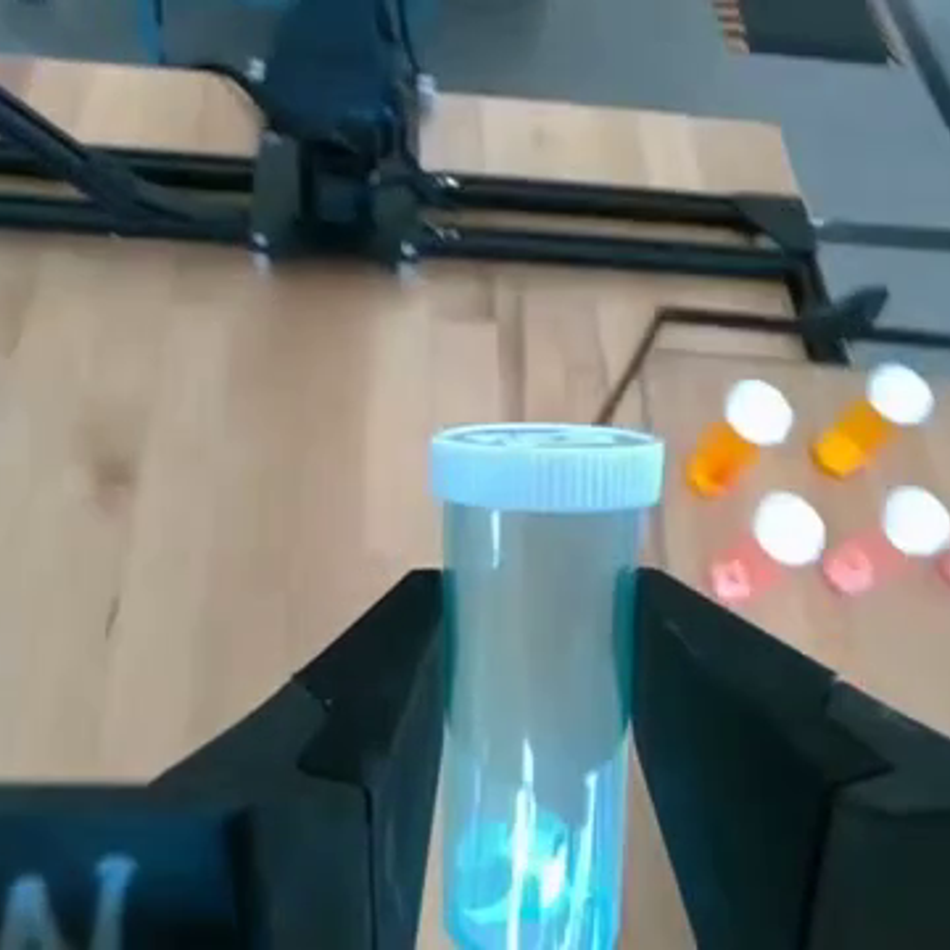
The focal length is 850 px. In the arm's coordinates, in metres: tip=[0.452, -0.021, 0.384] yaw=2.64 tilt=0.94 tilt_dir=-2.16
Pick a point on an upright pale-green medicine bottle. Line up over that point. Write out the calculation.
Upright pale-green medicine bottle: pixel (542, 671)
Spot straight below the gripper: (520, 612)
Offset right in the picture: about 0.000 m
Offset up in the picture: about -0.012 m
Picture right, in the arm's axes = (cos(yaw), sin(yaw)) = (cos(2.64), sin(2.64)) = (-0.877, 0.481)
Picture up, in the arm's axes = (-sin(yaw), cos(yaw)) = (-0.481, -0.877)
Move = offset right * picture right + offset up * picture up = 0.000 * (-0.877, 0.481) + (-0.012) * (-0.481, -0.877) = (0.006, 0.011) m
Goal = tip + move = (0.452, -0.021) + (0.006, 0.011) = (0.458, -0.010) m
Length of the move = sqrt(0.006^2 + 0.011^2) = 0.013 m
Already lined up (within 0.02 m)? 0.013 < 0.02, so yes
